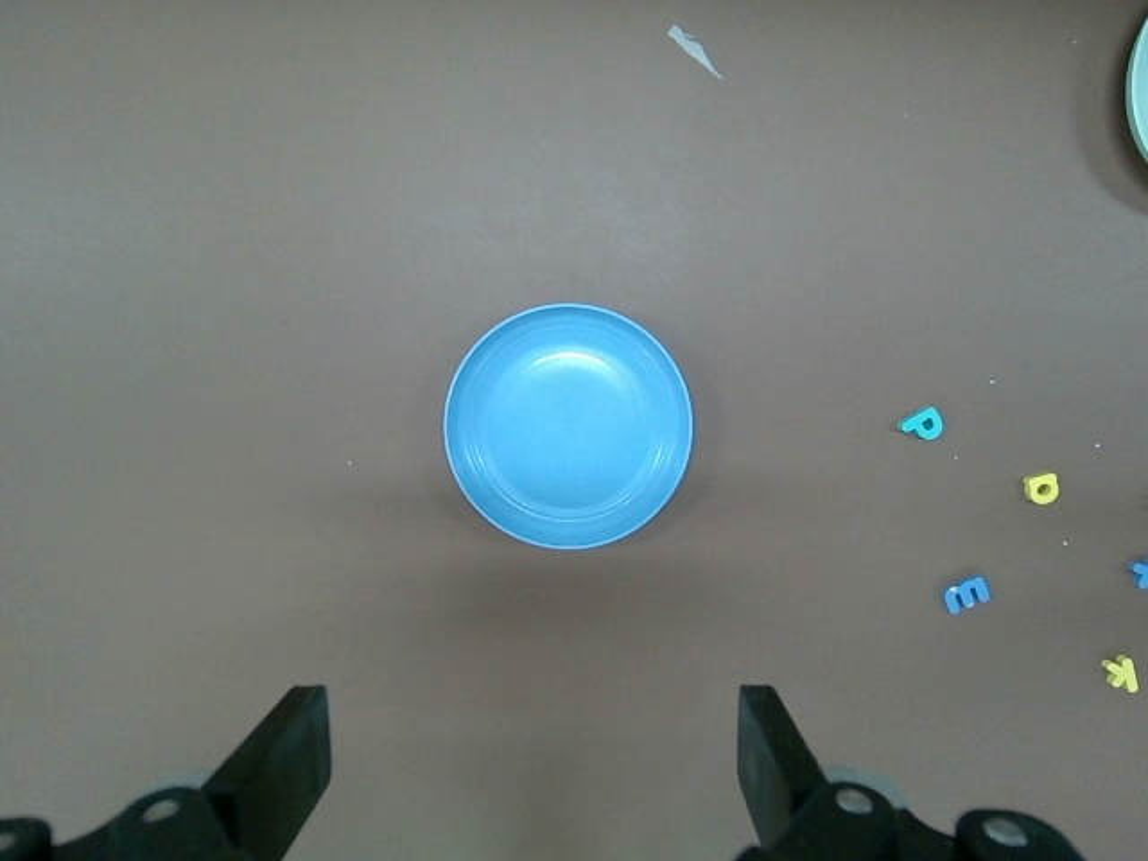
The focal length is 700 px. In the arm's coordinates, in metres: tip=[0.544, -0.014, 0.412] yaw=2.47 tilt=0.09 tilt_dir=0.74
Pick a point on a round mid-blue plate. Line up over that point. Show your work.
Round mid-blue plate: at (567, 422)
Where the gripper would land: (573, 426)
Offset right in the picture ≈ -0.005 m
Offset up in the picture ≈ 0.003 m
Picture right, in the arm's axes = (cos(yaw), sin(yaw)) = (cos(2.47), sin(2.47)) = (-0.783, 0.622)
Picture up, in the arm's axes = (-sin(yaw), cos(yaw)) = (-0.622, -0.783)
Move = offset right × picture right + offset up × picture up = -0.005 × (-0.783, 0.622) + 0.003 × (-0.622, -0.783) = (0.002, -0.005) m
New position = tip + move = (0.544, -0.014) + (0.002, -0.005) = (0.546, -0.019) m
Distance to move = √(0.002² + (-0.005)²) = 0.005 m
Lined up before moving (within 0.02 m)? 0.005 < 0.02, so yes
